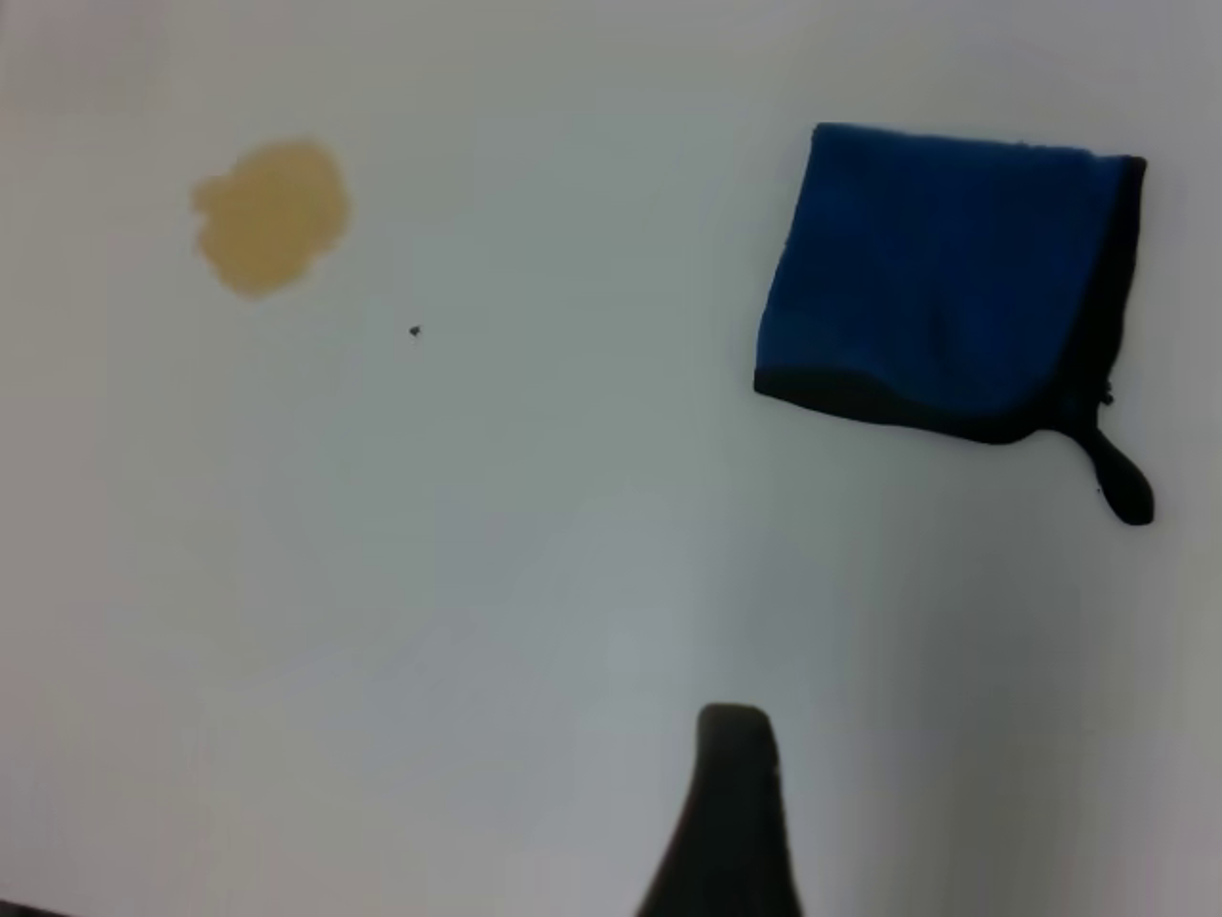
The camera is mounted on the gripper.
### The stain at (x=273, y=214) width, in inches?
Somewhere near 2.5 in.

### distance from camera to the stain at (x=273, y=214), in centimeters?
The depth is 46.4 cm.

